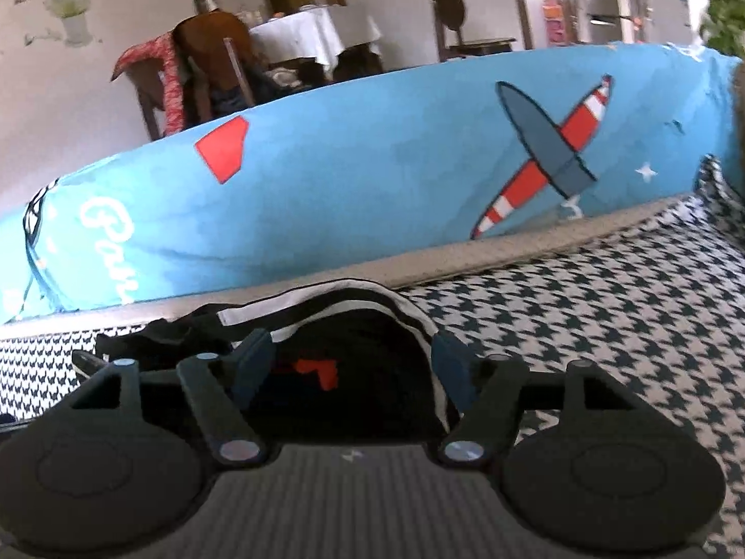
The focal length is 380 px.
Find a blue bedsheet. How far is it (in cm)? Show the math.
Position in the image: (391, 164)
Edge pixels: (316, 90), (352, 263)
Span in pixels = sqrt((352 - 316)**2 + (263 - 90)**2) = 177 px
Physical span ~ 16.6 cm
Distance from the camera = focal length * physical span / span in pixels = 380 * 16.6 / 177 = 35.6 cm
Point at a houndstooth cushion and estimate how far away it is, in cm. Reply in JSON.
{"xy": [659, 300], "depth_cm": 21.9}
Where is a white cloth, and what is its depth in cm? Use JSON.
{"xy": [320, 34], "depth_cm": 158.9}
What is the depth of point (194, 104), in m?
1.411
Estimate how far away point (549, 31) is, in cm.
317.4
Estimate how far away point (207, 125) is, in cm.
35.9
